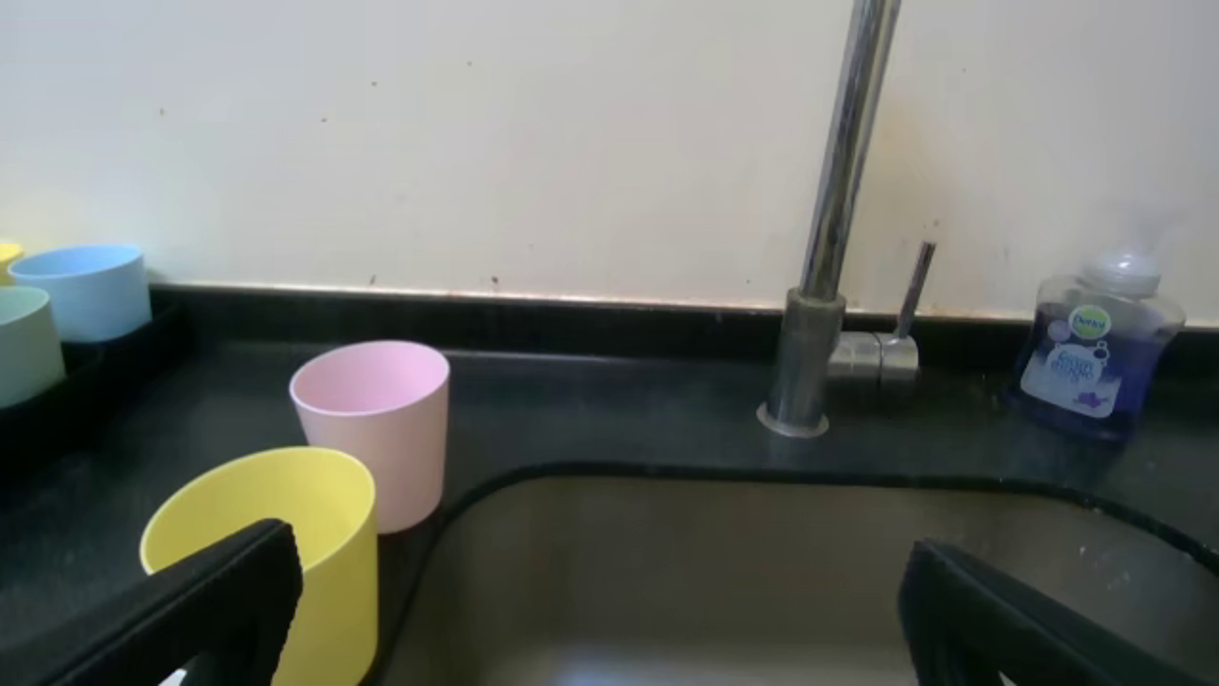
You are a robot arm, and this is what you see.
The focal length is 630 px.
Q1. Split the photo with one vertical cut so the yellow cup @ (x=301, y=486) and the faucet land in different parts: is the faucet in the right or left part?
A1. right

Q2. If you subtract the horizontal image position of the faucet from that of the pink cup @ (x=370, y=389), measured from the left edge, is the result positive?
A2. no

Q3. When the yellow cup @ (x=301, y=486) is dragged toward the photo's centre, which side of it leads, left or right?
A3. right

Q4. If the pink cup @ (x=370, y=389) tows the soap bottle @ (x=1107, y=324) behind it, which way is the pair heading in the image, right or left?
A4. left

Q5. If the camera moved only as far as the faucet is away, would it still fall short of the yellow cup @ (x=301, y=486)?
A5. no

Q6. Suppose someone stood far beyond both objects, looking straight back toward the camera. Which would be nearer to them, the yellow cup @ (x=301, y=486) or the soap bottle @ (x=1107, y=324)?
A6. the soap bottle

